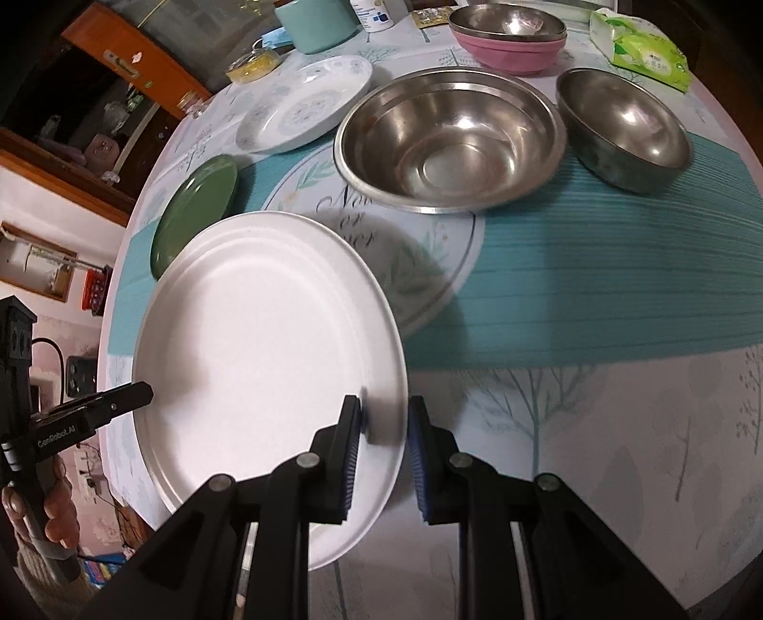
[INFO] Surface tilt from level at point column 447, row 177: 1 degree
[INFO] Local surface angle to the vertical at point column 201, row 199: 85 degrees
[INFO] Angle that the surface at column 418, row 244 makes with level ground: 1 degree
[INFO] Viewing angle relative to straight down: 24 degrees
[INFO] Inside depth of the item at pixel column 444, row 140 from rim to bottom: 0.048 m
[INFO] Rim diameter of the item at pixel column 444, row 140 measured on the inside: 0.134 m
